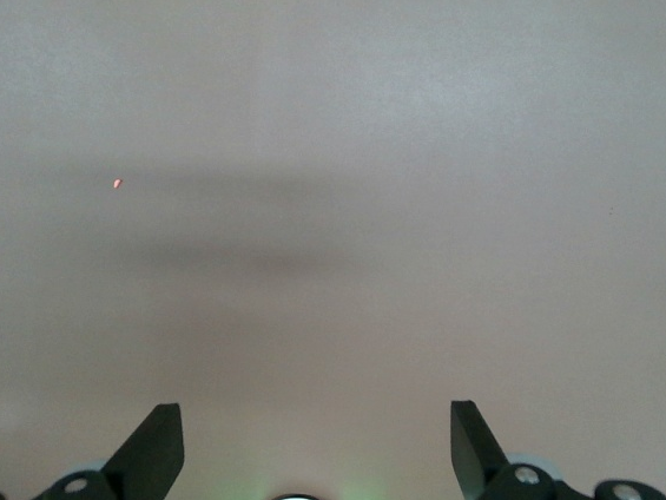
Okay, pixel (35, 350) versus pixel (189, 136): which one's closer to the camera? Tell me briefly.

Pixel (189, 136).

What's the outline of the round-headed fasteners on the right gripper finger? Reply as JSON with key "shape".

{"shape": "round"}

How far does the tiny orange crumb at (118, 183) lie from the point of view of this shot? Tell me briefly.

About 60.0 centimeters.

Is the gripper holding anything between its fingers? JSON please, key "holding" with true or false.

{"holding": false}

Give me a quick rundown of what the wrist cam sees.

Mostly a plain, smooth greyish-beige surface with soft shadows and a faint glare towards the top. There's a tiny reddish-orange speck on the left side, and two black gripper fingers poke in at the bottom corners.

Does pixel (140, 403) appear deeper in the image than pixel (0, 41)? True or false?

True.

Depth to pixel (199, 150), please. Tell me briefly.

Depth: 58.3 centimeters.

